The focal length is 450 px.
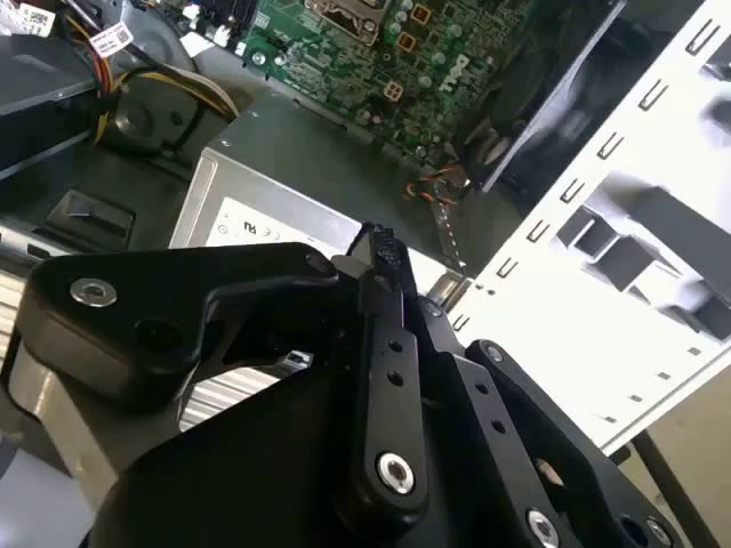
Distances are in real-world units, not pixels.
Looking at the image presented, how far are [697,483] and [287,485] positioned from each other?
2.510 m

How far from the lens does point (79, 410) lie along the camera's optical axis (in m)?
0.064

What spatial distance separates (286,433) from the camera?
0.070 metres

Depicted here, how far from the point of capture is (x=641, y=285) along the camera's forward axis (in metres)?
0.411

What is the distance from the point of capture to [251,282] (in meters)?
0.092

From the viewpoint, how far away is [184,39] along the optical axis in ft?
1.001

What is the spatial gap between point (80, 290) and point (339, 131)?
28.2 cm

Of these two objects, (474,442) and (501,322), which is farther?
(501,322)

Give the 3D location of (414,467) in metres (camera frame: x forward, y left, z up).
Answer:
(0.065, -0.007, -0.028)

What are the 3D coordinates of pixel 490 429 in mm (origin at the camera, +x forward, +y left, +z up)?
(79, -22, -27)

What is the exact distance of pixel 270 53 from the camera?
30.9 cm

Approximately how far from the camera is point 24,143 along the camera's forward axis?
237mm

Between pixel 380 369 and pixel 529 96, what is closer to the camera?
pixel 380 369

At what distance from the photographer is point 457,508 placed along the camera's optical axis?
0.232ft

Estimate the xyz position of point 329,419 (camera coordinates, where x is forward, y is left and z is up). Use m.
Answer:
(0.077, 0.006, -0.025)

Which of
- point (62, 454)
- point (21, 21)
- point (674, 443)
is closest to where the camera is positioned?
point (62, 454)

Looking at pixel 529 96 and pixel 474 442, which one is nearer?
pixel 474 442

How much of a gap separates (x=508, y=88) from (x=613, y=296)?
274 mm

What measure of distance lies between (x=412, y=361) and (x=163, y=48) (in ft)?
1.067

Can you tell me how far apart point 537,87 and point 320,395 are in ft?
0.614

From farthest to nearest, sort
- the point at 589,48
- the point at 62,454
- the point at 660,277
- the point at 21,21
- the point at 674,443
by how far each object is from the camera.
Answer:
the point at 674,443
the point at 660,277
the point at 21,21
the point at 589,48
the point at 62,454

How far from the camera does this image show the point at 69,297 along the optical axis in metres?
0.068

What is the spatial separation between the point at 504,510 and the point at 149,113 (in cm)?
36.7
